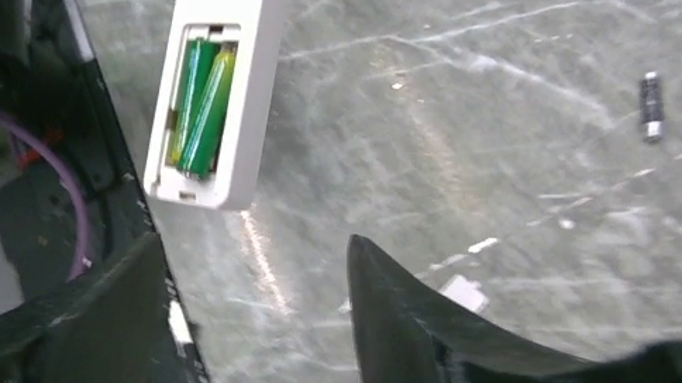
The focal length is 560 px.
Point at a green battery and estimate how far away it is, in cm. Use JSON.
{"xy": [207, 130], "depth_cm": 17.5}
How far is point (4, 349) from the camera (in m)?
0.07
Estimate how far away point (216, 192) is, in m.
0.17
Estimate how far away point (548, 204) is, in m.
0.35
